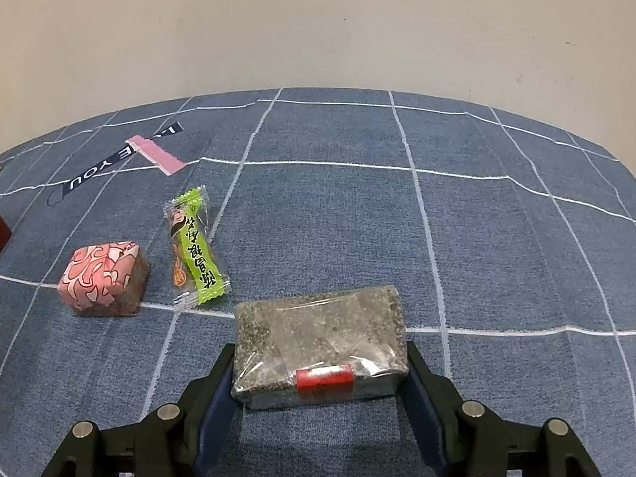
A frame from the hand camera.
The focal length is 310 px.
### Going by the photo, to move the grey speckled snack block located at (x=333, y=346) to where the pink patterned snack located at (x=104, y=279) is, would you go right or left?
left

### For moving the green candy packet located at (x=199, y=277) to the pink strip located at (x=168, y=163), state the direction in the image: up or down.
up

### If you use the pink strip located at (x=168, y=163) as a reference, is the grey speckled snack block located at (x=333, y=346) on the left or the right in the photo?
right

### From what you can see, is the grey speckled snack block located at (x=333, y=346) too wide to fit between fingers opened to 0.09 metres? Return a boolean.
false

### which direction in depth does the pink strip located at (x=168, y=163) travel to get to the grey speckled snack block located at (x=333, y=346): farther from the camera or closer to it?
closer

